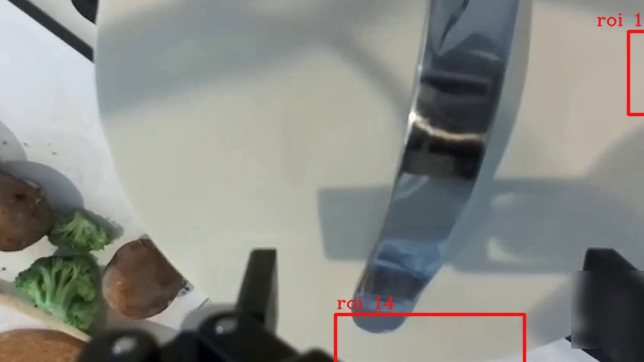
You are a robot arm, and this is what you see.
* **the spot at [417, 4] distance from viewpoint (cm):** 15.0
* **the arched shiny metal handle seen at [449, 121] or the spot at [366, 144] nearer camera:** arched shiny metal handle seen at [449, 121]
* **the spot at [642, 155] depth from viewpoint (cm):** 16.8
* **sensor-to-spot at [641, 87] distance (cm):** 15.9
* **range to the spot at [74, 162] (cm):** 36.1
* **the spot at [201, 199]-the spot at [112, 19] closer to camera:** spot at [112, 19]
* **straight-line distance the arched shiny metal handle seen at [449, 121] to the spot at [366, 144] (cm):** 3.2
